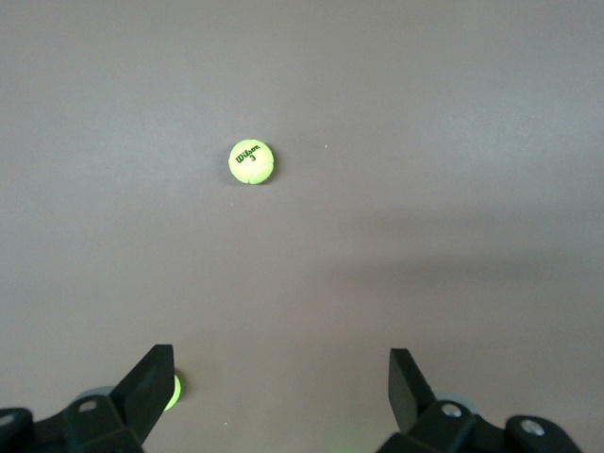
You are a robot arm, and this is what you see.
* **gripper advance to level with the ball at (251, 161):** 39.3cm
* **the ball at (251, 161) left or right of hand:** Left
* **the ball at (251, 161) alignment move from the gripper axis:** Left: 7.0cm, then up: 13.0cm
